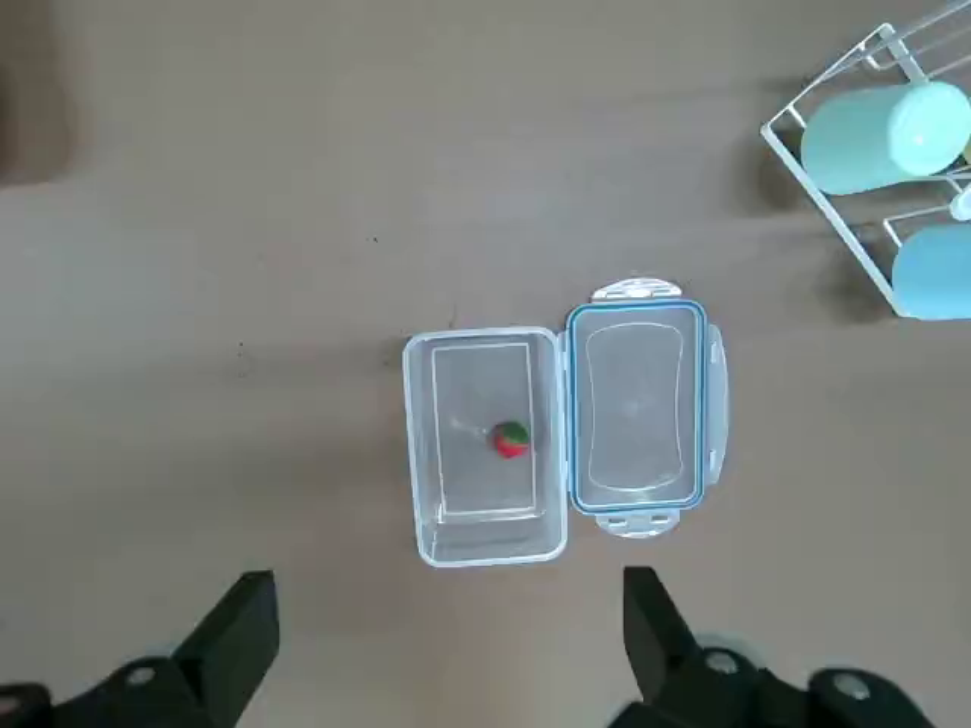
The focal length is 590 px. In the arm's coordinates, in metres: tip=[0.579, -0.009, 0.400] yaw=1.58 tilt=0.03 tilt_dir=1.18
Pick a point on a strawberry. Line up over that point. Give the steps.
Strawberry: at (509, 439)
Where the gripper would land: (466, 371)
Gap right in the picture ~ 0.038 m
Gap up in the picture ~ -0.062 m
Picture right, in the arm's axes = (cos(yaw), sin(yaw)) = (cos(1.58), sin(1.58)) = (-0.009, 1.000)
Picture up, in the arm's axes = (-sin(yaw), cos(yaw)) = (-1.000, -0.009)
Move = gap right * picture right + gap up * picture up = 0.038 * (-0.009, 1.000) + (-0.062) * (-1.000, -0.009) = (0.062, 0.039) m
Target = tip + move = (0.579, -0.009) + (0.062, 0.039) = (0.641, 0.030) m
Distance to move = sqrt(0.062**2 + 0.039**2) = 0.073 m
Already lined up (within 0.02 m)? 0.073 >= 0.02, so no
